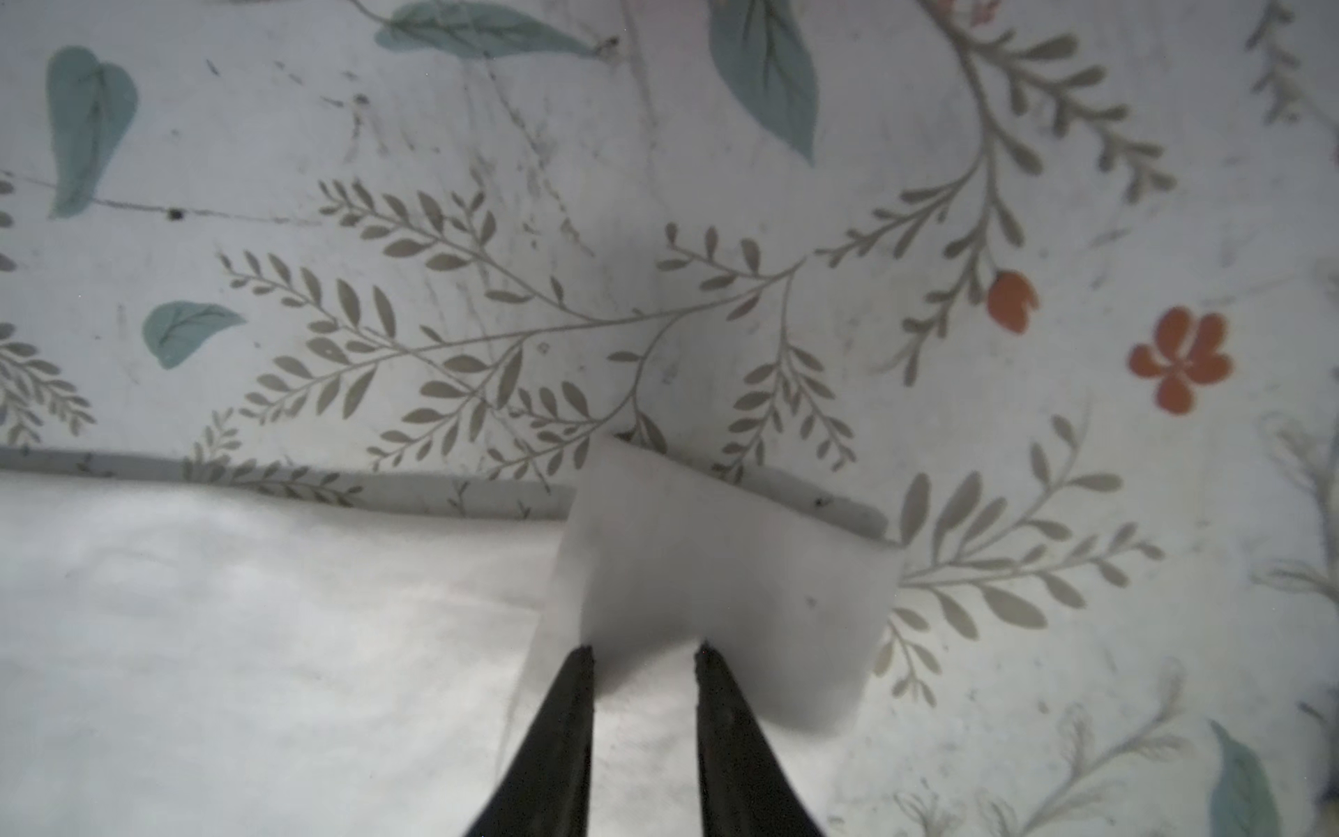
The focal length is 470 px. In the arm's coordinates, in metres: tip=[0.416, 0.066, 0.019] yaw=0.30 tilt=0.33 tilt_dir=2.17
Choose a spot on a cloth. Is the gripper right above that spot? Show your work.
Cloth: pixel (262, 660)
Spot straight below the gripper: (640, 672)
Gap right in the image: about -0.090 m
Gap up in the image: about -0.008 m, after correcting for the viewing angle (in raw pixels, the point is above the landing spot)
Image right, in the arm's axes = (cos(yaw), sin(yaw)) = (cos(0.30), sin(0.30)) = (0.955, 0.296)
Image up, in the arm's axes = (-sin(yaw), cos(yaw)) = (-0.296, 0.955)
Move = gap right * image right + gap up * image up = -0.090 * (0.955, 0.296) + (-0.008) * (-0.296, 0.955) = (-0.084, -0.034) m
New position = tip + move = (0.416, 0.066) + (-0.084, -0.034) = (0.332, 0.032) m
Distance to move = sqrt((-0.084)^2 + (-0.034)^2) = 0.091 m
Lined up (within 0.02 m)? 0.091 >= 0.02, so no
